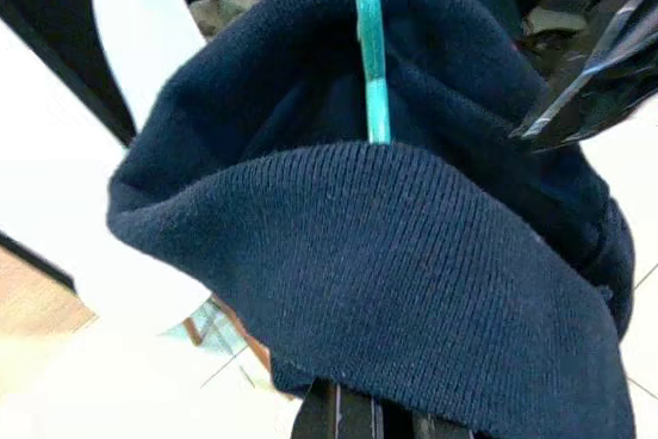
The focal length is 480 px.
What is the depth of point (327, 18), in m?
0.098
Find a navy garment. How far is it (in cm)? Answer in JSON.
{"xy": [441, 271], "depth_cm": 7.4}
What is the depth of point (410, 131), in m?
0.117
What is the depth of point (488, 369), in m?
0.071
